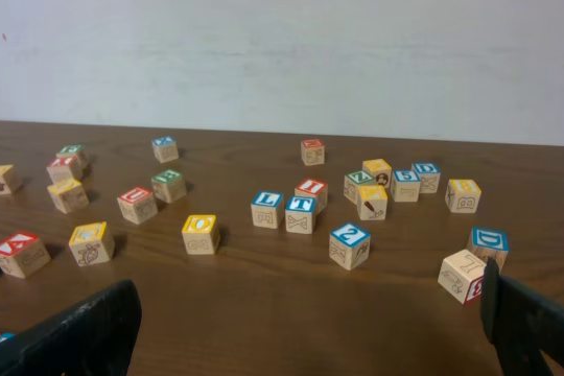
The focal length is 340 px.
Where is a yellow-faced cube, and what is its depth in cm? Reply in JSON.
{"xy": [92, 239], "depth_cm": 33.2}
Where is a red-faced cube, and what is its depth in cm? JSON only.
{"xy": [20, 254], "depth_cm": 32.1}
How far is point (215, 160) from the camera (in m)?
0.542
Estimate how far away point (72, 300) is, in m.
0.309
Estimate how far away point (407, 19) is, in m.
0.512
